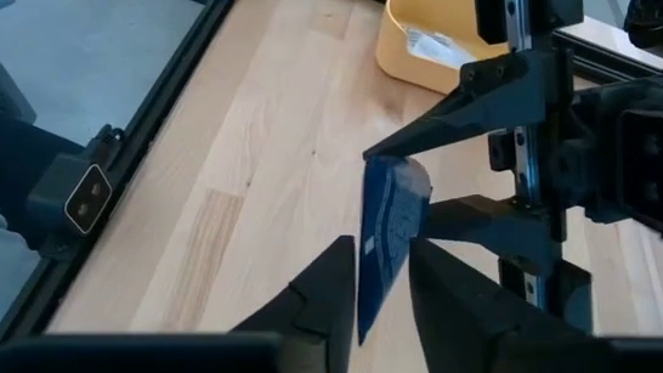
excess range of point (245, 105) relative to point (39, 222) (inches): 5.5
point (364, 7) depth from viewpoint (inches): 21.8
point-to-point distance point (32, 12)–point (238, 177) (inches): 61.8
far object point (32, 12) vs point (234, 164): point (32, 12)
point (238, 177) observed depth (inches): 14.8
